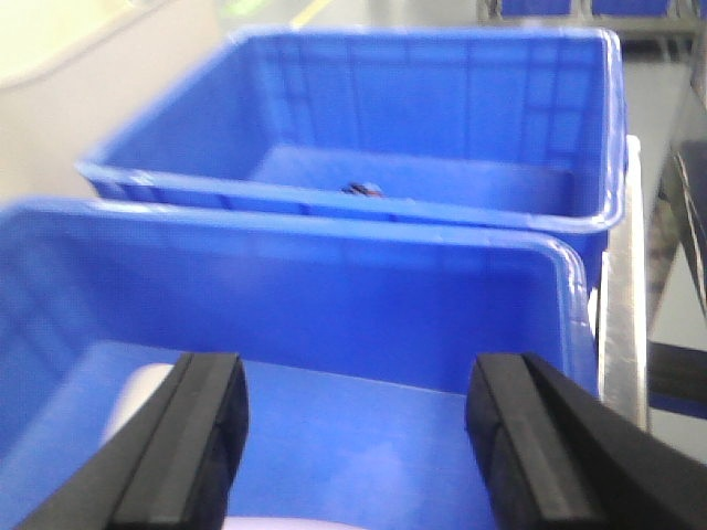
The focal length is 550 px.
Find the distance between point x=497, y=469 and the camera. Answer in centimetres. about 9.4 cm
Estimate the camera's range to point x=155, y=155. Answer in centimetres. about 53.4 cm
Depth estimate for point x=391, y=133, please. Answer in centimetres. about 68.6 cm
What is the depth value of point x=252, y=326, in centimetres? about 44.6 cm
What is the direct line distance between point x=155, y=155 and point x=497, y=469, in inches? about 19.9 in
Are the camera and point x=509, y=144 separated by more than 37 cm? yes
